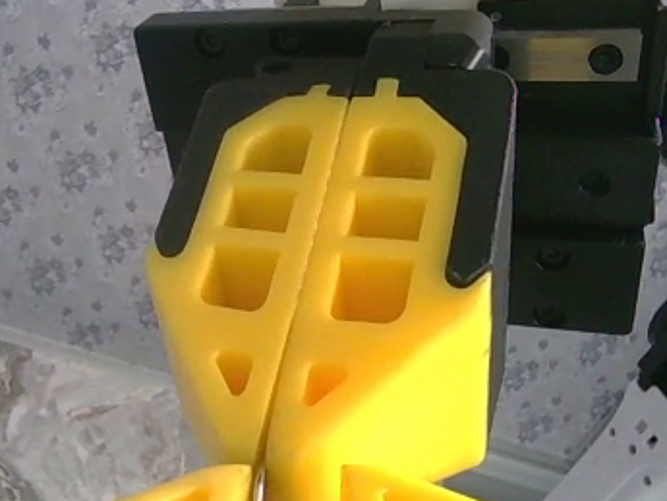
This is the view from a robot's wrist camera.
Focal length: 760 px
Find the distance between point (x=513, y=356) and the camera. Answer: Approximately 85.1 centimetres
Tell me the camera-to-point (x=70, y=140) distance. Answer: Approximately 68.5 centimetres
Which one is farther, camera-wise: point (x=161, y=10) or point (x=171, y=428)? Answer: Point (x=171, y=428)
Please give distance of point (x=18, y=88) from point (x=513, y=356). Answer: Approximately 57.8 centimetres
